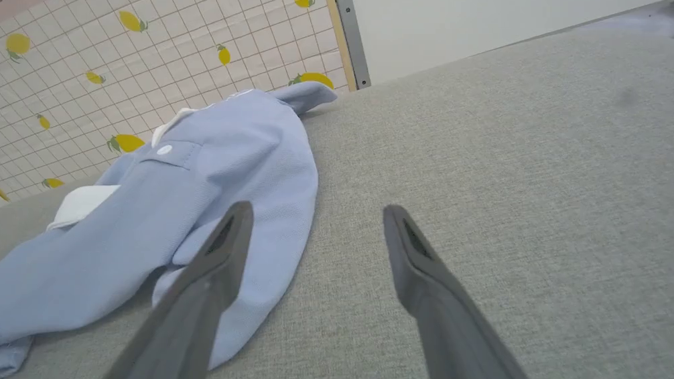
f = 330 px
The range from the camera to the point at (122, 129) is 927 mm.
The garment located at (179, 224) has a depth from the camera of 202 mm.
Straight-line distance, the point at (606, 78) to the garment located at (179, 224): 356 mm.
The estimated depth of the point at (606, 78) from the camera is 288 mm.
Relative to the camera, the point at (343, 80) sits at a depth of 897 mm.
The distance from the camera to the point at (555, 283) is 156 mm.
